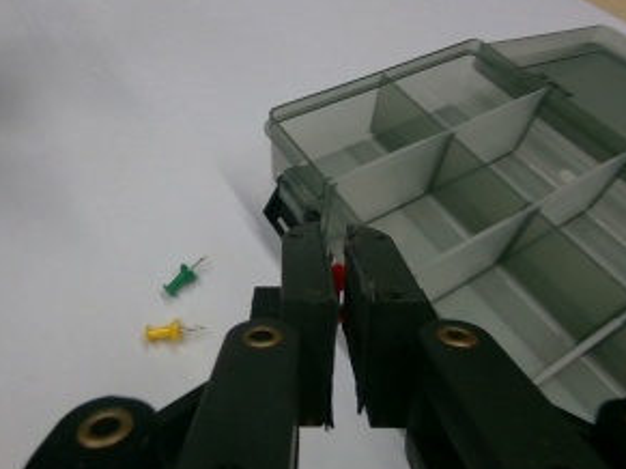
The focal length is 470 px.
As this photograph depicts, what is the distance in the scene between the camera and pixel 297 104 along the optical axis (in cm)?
21.1

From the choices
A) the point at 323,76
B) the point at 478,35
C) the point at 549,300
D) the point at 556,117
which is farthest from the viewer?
the point at 478,35

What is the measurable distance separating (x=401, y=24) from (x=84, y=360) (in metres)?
0.295

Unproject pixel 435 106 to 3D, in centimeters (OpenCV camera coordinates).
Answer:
(6.8, -7.1, 26.2)

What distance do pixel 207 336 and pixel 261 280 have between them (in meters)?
0.033

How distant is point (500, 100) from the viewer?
0.835ft

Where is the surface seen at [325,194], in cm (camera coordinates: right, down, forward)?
(0.5, -1.6, 18.3)

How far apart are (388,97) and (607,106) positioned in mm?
147

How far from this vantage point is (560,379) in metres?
0.183

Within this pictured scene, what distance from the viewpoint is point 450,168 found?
0.704ft

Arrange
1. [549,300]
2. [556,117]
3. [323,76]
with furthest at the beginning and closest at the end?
[323,76]
[556,117]
[549,300]

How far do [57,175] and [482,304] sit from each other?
21.3 cm

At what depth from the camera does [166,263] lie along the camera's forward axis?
20.5 cm

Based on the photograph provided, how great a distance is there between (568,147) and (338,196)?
132 mm

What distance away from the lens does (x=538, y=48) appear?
0.946 feet

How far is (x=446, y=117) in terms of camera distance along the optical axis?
0.894ft

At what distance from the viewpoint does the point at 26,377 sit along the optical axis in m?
0.171

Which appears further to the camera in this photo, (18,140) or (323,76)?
(323,76)

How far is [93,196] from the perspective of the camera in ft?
0.735

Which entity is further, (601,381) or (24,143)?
(24,143)

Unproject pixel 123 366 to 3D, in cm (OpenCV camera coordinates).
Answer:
(-7.3, 5.1, 17.6)

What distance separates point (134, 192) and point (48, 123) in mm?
76

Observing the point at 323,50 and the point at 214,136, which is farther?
the point at 323,50
